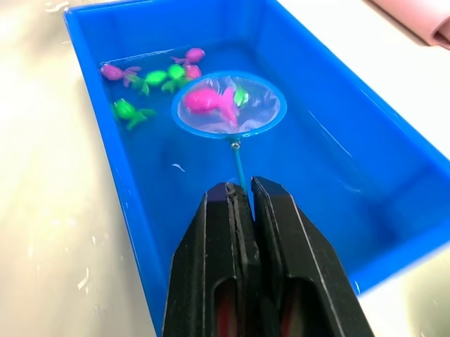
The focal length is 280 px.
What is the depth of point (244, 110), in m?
0.19
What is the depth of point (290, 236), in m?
0.06
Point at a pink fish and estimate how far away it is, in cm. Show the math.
Position in the image: (202, 101)
Opposite edges: (185, 106), (236, 106)
Size in the image = 236 - 185 = 51 px
Actual size: about 3.5 cm
Depth = focal length * actual size / size in the image = 280 * 3.5 / 51 = 19.2 cm
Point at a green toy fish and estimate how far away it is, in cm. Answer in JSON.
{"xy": [125, 111], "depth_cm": 25.3}
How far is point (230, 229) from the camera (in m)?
0.07
